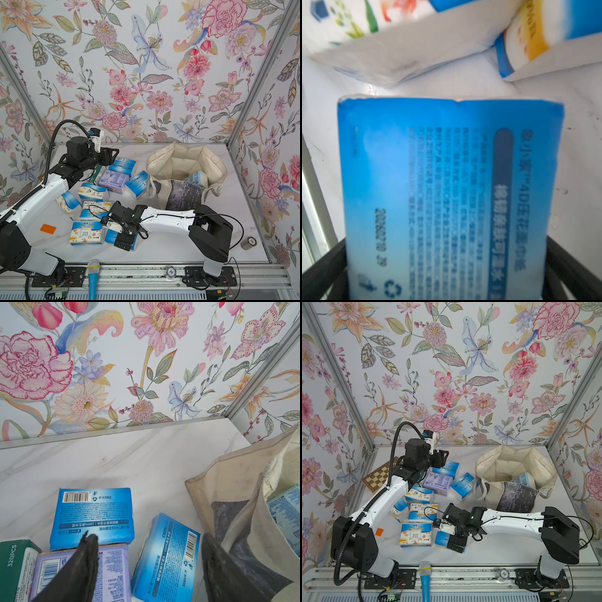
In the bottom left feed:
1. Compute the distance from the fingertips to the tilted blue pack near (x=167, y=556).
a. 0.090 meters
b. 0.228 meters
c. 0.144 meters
b.
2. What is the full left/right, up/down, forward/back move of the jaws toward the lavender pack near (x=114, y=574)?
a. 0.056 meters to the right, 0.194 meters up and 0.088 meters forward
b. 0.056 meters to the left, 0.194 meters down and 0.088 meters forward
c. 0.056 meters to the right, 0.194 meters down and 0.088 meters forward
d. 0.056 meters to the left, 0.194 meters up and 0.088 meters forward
b.
